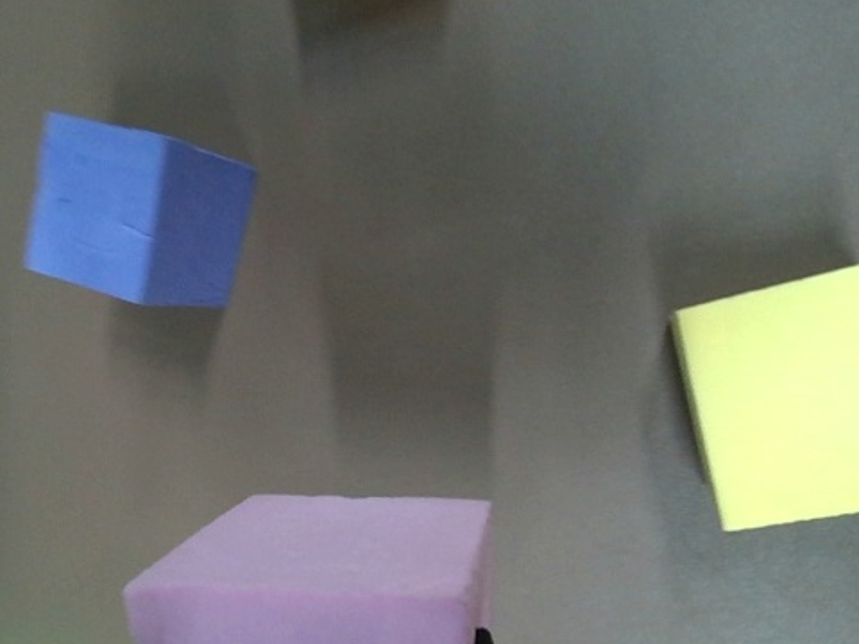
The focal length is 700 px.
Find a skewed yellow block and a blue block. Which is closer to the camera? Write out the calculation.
Skewed yellow block: at (815, 376), depth ≈ 17.8 cm
Blue block: at (140, 215), depth ≈ 25.0 cm
Compare the depths: 17.8 < 25.0
Closer: skewed yellow block
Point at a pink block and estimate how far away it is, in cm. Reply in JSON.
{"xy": [306, 628], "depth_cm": 11.3}
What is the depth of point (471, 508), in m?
0.158
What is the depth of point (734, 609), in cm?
24.6
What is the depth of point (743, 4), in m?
0.225
